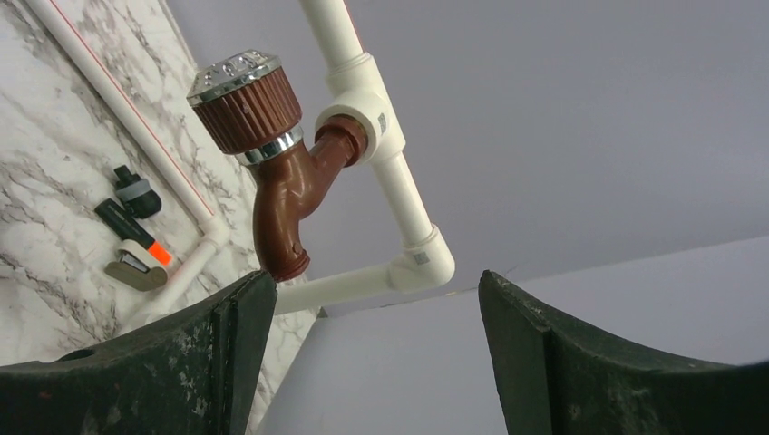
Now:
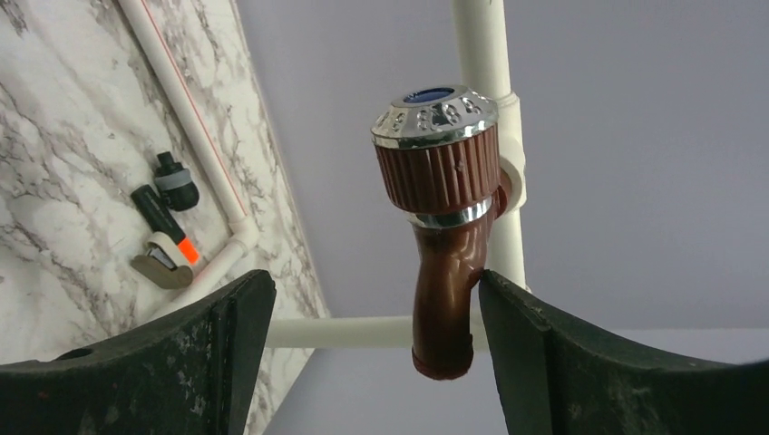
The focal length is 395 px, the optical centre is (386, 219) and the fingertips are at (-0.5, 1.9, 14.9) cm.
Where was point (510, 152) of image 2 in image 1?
[361, 103]
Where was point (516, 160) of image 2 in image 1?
[367, 109]
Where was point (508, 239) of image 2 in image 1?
[397, 181]
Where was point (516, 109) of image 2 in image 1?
[370, 66]
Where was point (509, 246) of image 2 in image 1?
[400, 188]
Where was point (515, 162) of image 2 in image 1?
[365, 110]
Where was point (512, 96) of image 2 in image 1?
[365, 55]
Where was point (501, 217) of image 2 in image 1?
[382, 162]
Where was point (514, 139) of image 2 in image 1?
[370, 92]
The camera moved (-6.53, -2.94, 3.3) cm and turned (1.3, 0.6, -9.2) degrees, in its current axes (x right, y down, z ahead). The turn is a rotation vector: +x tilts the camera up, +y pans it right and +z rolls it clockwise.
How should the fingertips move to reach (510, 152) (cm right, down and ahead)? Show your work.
Same point in image 1: (361, 103)
Lens distortion: small
Corrected for the turn = (361, 103) rotated by (-1.3, -0.6, 9.2) degrees = (375, 110)
Parallax in x = 375 - 510 = -135 px
Pixels from centre = 375 - 386 = -11 px
Depth = (focal length * move right - pixels from centre * move ahead) / parallax = (395 * (-6.53) - (-11) * 3.3) / (-135) = (-2579.35 - (-36.3)) / (-135) = -2543.05 / (-135) = 18.8 cm
Right of the camera = (x - centre x) * depth / focal length = (510 - 386) * 18.8 / 395 = 5.9 cm
Down from the camera = (y - centre y) * depth / focal length = (152 - 219) * 18.8 / 395 = -3.2 cm
From the fingertips = (right, down, depth) - fingertips = (5.9, -3.2, 18.8) - (-0.5, 1.9, 14.9) = (6.4, -5.1, 3.9) cm
Would closing now pinch that exact spot? no
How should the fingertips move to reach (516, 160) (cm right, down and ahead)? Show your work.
Same point in image 1: (367, 109)
Lens distortion: small
Corrected for the turn = (367, 109) rotated by (-1.3, -0.6, 9.2) degrees = (380, 117)
Parallax in x = 380 - 516 = -136 px
Pixels from centre = 380 - 386 = -6 px
Depth = (focal length * move right - pixels from centre * move ahead) / parallax = (395 * (-6.53) - (-6) * 3.3) / (-136) = (-2579.35 - (-19.8)) / (-136) = -2559.55 / (-136) = 18.8 cm
Right of the camera = (x - centre x) * depth / focal length = (516 - 386) * 18.8 / 395 = 6.2 cm
Down from the camera = (y - centre y) * depth / focal length = (160 - 219) * 18.8 / 395 = -2.8 cm
From the fingertips = (right, down, depth) - fingertips = (6.2, -2.8, 18.8) - (-0.5, 1.9, 14.9) = (6.7, -4.7, 3.9) cm
Would closing now pinch that exact spot? no
